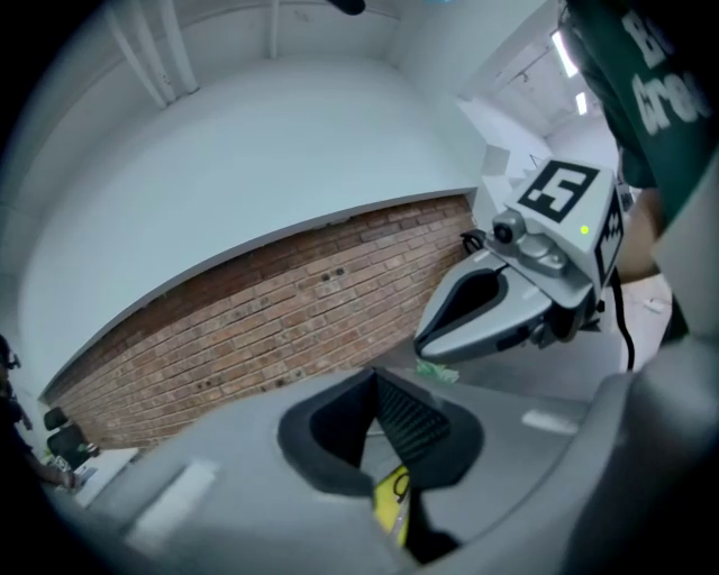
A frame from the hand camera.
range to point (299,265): 726 mm.
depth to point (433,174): 820 mm.
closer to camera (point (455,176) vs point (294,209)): Point (294,209).
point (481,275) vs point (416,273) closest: Point (481,275).
